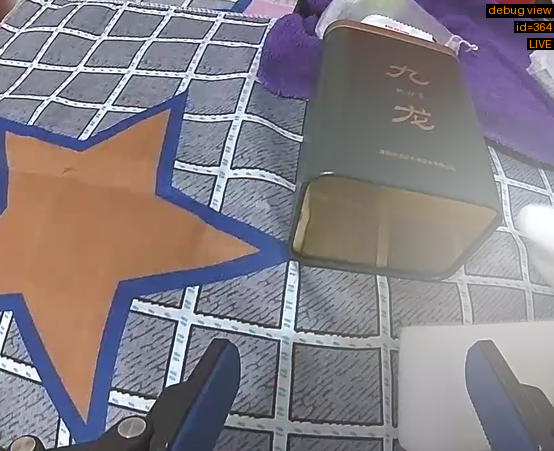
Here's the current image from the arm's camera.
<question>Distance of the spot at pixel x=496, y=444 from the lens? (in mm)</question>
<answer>About 76 millimetres</answer>
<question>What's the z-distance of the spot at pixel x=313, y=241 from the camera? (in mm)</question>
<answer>About 173 millimetres</answer>
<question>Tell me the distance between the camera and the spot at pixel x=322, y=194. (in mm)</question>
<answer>About 145 millimetres</answer>
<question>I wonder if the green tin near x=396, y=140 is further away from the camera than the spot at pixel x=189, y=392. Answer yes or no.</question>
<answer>Yes</answer>
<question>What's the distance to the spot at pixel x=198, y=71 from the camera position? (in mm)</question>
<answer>About 253 millimetres</answer>
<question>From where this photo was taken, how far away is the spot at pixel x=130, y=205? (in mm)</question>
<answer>About 190 millimetres</answer>
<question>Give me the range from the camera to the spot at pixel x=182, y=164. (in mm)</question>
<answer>About 207 millimetres</answer>
